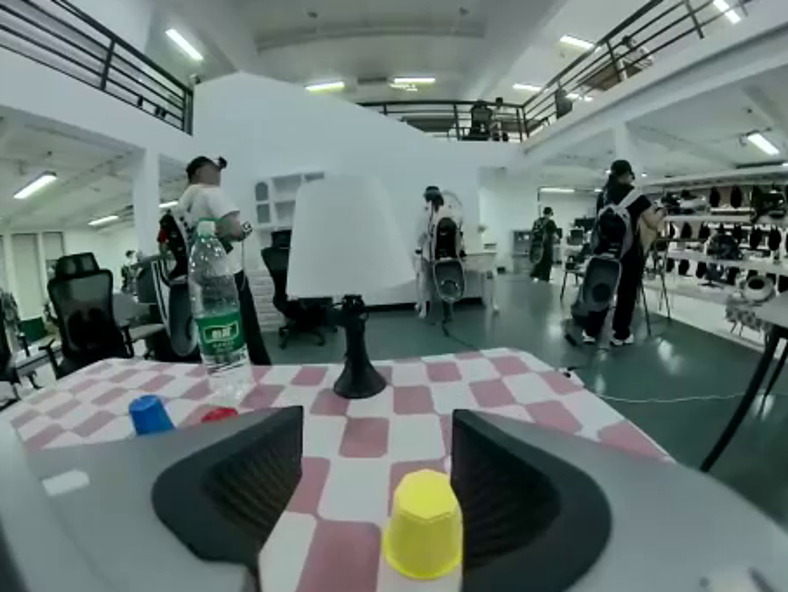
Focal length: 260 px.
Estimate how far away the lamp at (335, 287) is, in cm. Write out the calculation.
Real size ≈ 14.2 cm
Opposite edges: (287, 287), (387, 287)
Size in the image = 387 − 287 = 100 px
Depth = focal length × real size / size in the image = 260 × 14.2 / 100 = 36.9 cm
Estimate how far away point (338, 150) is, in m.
2.835
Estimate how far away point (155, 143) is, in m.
2.199
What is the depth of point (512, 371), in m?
0.446
